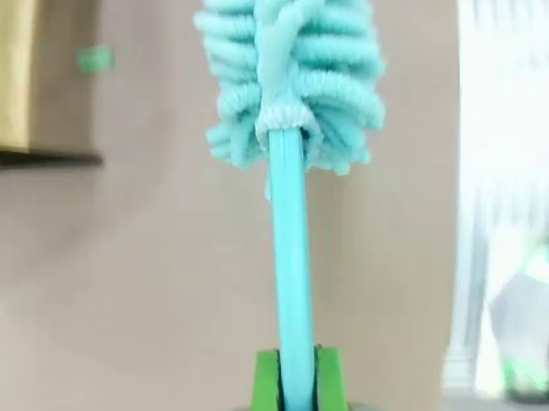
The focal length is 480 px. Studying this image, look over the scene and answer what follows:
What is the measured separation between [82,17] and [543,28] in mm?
645

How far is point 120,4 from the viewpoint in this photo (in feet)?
1.660

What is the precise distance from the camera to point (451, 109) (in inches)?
19.41

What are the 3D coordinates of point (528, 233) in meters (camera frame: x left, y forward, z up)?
(-0.369, 0.626, -0.035)

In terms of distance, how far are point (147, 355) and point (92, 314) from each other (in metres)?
0.082

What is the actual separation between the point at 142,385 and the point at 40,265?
193 millimetres

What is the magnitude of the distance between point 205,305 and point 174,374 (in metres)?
0.096

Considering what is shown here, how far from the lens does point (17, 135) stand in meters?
0.358

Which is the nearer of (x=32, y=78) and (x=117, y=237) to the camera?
(x=32, y=78)

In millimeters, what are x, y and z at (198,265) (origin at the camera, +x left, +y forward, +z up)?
(83, 519, -66)

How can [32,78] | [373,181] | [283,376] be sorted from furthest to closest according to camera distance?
1. [373,181]
2. [32,78]
3. [283,376]

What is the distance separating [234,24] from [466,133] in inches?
22.58

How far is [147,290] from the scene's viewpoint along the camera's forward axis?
52.5cm

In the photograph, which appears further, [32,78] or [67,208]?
[67,208]

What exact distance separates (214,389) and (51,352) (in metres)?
0.215

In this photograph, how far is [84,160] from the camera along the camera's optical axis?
1.706ft

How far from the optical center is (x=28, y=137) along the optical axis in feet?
1.178

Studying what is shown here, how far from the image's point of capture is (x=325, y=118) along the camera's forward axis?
142 millimetres

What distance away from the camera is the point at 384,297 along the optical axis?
0.510 m

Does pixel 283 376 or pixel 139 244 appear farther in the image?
pixel 139 244

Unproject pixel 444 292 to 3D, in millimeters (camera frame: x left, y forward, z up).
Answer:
(-191, 506, -95)

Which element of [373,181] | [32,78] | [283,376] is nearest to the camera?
[283,376]

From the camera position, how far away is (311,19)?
131 millimetres
